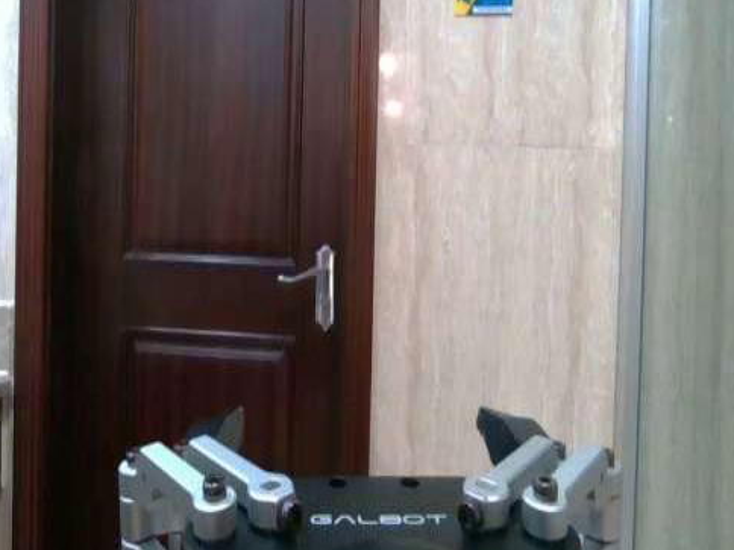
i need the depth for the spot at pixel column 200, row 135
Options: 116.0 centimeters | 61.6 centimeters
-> 116.0 centimeters
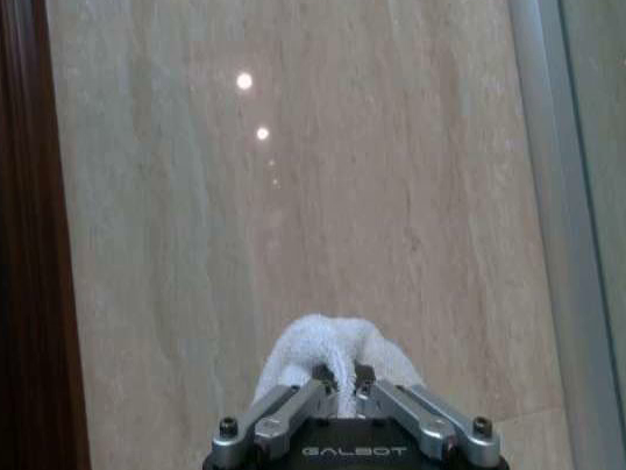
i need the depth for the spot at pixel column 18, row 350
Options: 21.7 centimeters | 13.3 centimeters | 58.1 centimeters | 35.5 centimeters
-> 35.5 centimeters
